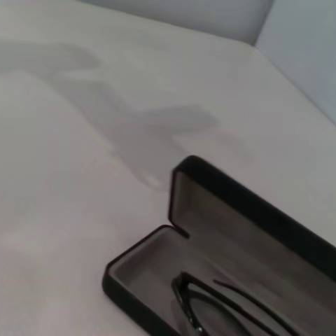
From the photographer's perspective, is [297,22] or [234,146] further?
[297,22]

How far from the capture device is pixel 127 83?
46.0 cm

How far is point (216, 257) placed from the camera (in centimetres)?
27.7

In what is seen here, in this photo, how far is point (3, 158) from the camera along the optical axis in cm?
30.7

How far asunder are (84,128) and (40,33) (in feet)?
0.62

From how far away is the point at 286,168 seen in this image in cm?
42.8

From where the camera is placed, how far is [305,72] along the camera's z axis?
1.935 feet

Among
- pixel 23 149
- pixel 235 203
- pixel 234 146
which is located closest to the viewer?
pixel 235 203

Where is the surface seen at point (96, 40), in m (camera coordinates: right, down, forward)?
(-0.089, -0.157, 0.530)

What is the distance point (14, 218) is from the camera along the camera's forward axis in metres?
0.27

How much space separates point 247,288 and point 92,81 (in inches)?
10.77

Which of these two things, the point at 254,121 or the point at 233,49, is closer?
the point at 254,121

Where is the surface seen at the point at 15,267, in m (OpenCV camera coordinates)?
(-0.086, 0.056, 0.241)

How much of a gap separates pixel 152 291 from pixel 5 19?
15.23 inches

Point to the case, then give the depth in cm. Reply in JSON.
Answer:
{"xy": [130, 272], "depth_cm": 25.5}

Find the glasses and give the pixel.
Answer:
[187,302]

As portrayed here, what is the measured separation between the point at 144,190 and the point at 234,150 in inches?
5.11

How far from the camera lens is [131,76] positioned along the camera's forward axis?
478mm

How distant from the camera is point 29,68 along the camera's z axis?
0.42m
